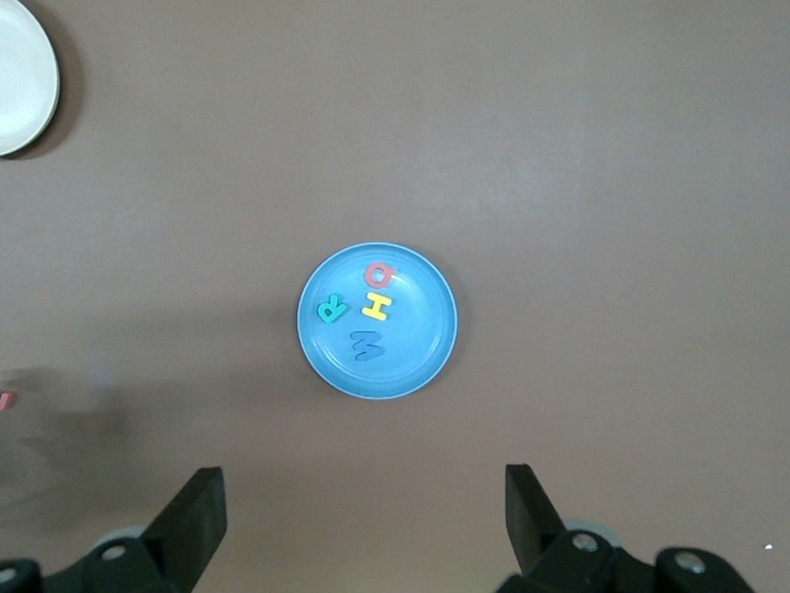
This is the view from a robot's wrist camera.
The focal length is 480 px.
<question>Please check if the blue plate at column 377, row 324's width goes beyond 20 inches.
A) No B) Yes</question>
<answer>A)</answer>
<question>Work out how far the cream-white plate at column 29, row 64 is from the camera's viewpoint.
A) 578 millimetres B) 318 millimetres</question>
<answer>A)</answer>
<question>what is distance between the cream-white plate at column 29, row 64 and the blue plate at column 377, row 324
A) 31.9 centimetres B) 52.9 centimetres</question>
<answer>B)</answer>
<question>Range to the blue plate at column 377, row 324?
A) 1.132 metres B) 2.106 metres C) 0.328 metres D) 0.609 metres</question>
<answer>D)</answer>
